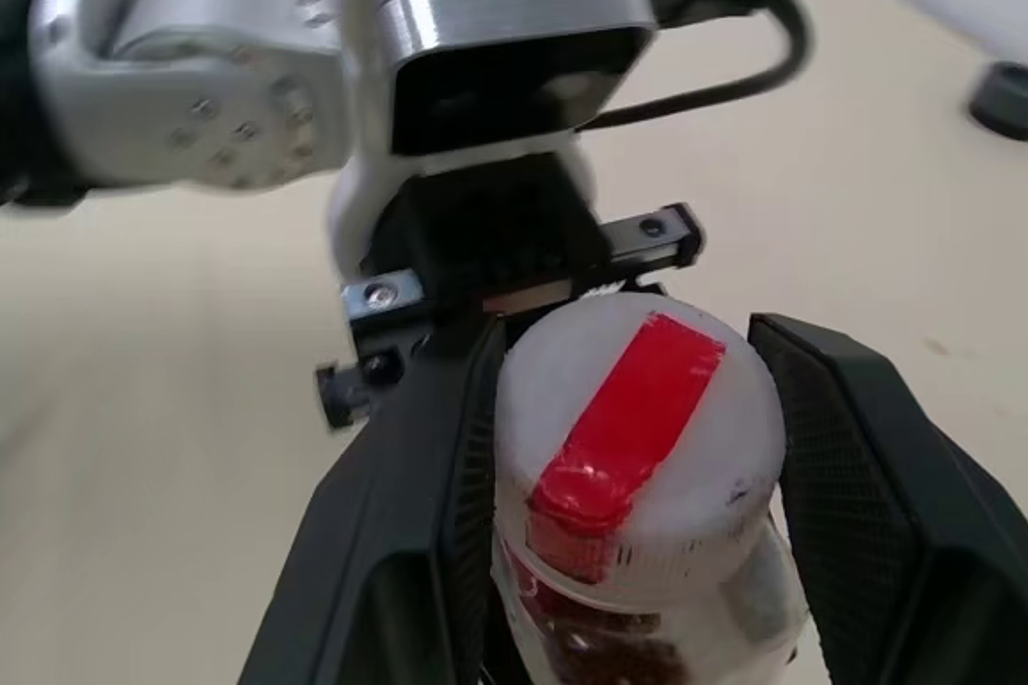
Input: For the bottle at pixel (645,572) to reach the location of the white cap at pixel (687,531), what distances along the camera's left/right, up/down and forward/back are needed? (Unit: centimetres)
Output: right by 0.4 cm / up by 0.6 cm / back by 0.3 cm
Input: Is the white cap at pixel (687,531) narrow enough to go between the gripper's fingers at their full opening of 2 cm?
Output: nope
